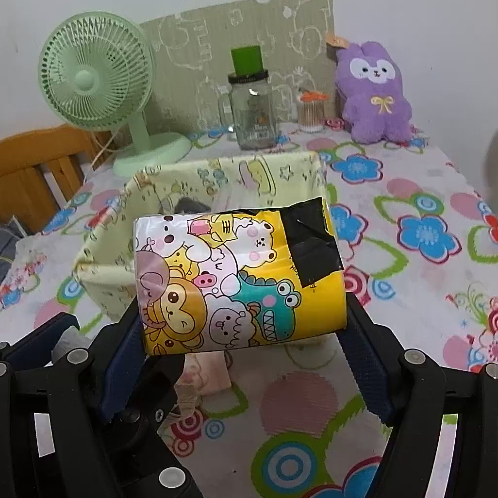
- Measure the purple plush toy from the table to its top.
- About 15.4 centimeters.
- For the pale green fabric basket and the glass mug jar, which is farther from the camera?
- The glass mug jar.
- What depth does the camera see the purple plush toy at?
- About 46.7 centimeters.
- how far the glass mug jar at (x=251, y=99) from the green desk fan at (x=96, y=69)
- About 26.1 centimeters.
